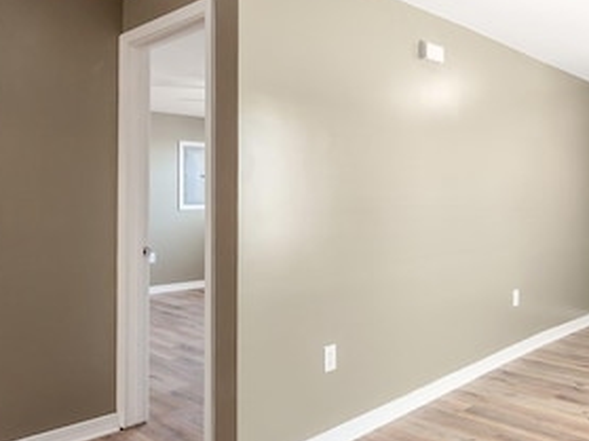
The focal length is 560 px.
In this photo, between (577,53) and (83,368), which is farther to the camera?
(577,53)

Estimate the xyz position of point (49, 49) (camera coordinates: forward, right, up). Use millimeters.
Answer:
(2995, -1188, 856)

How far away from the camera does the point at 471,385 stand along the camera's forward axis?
3.64 m

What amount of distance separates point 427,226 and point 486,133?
3.23ft

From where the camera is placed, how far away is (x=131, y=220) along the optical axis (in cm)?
322

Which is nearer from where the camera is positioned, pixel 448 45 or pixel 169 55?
pixel 448 45

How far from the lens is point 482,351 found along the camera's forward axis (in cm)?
383

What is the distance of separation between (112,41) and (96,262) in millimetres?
1195

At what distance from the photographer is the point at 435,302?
344 cm

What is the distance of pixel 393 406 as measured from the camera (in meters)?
3.15

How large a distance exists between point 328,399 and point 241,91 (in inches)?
60.7

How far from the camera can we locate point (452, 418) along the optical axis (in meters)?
3.10

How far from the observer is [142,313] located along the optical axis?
3.26m

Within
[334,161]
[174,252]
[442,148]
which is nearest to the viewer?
[334,161]

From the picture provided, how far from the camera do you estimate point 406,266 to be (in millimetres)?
3226

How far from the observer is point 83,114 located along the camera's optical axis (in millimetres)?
3099

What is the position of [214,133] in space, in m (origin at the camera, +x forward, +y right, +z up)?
(2.57, -0.33, 0.39)

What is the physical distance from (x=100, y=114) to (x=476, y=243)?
8.11ft

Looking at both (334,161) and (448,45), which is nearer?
(334,161)

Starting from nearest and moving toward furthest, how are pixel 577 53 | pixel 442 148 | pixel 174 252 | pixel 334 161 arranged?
pixel 334 161
pixel 442 148
pixel 577 53
pixel 174 252

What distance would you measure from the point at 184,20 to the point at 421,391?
7.99 ft

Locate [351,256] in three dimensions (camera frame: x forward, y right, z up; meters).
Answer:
(2.91, 0.32, -0.19)

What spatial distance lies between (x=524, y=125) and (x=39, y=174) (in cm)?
337
